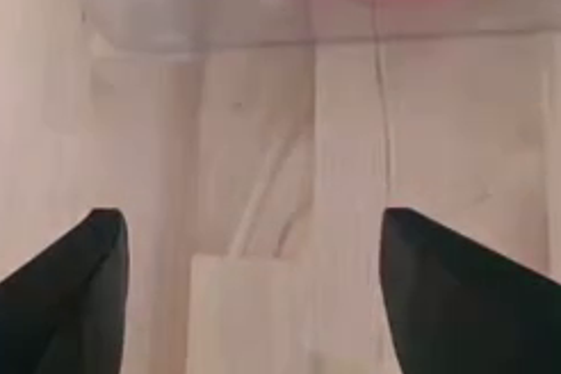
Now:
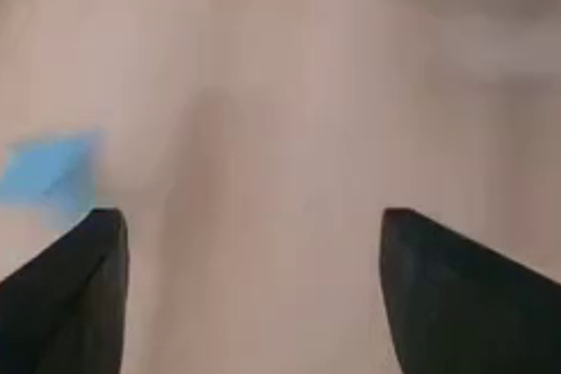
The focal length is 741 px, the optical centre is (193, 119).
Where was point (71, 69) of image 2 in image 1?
out of view
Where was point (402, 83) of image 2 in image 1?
[80, 73]
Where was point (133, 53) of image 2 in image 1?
out of view
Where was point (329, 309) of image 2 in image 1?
hidden
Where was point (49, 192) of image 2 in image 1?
out of view
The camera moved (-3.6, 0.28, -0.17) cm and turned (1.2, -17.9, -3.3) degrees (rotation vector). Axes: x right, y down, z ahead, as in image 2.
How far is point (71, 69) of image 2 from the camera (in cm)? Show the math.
Same point in image 1: out of view, so can't triangulate
Depth ≈ 35.5 cm
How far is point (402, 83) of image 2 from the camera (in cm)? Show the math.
Same point in image 1: (80, 73)
Lens distortion: small
Without the rotation = (80, 73) rotated by (-1.2, 17.9, 3.3) degrees = (316, 89)
Disparity in x = 316 - 402 = -86 px
Pixels from centre = 316 - 193 = 123 px
Depth = (focal length · move right - pixels from centre · move ahead) / disparity = (741 · (-3.6) - 123 · (-0.17)) / (-86) = (-2667.6 - (-20.91)) / (-86) = -2646.69 / (-86) = 30.8 cm
